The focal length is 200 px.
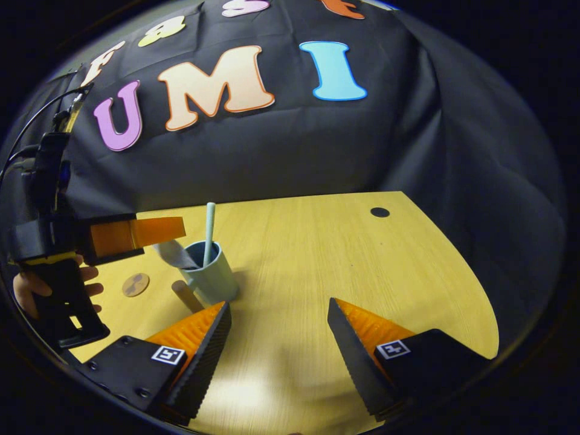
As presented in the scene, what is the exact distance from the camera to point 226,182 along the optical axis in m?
0.618

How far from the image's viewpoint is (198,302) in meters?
0.232

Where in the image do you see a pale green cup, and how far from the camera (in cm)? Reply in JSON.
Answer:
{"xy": [211, 278], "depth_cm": 25.3}

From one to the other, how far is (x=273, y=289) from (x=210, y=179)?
1.580 ft

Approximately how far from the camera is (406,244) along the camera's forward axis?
369 mm

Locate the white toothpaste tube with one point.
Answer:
[174, 254]

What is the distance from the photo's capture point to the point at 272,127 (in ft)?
1.677

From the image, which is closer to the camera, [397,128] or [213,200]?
[397,128]

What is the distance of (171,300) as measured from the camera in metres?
0.292

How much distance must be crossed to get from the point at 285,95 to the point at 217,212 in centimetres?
47.2

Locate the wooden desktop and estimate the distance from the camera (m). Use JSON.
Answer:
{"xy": [313, 260], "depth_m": 0.372}

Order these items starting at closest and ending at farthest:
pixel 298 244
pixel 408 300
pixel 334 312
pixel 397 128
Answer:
pixel 334 312 < pixel 408 300 < pixel 298 244 < pixel 397 128

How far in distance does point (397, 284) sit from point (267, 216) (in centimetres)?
39.6

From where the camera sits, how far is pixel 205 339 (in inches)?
3.24

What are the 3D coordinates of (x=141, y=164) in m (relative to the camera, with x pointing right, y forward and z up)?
(-0.556, 0.548, 0.235)

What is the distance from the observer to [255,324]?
0.821 ft

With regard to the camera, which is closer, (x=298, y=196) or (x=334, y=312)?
(x=334, y=312)

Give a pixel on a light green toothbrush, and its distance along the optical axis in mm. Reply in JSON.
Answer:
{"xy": [208, 232], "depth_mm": 285}

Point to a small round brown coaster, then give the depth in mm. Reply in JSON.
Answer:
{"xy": [135, 284], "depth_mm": 315}

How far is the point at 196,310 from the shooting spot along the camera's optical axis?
0.756 feet

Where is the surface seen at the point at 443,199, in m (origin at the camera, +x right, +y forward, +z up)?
(0.585, 0.559, 0.081)

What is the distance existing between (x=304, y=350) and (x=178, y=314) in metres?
0.229
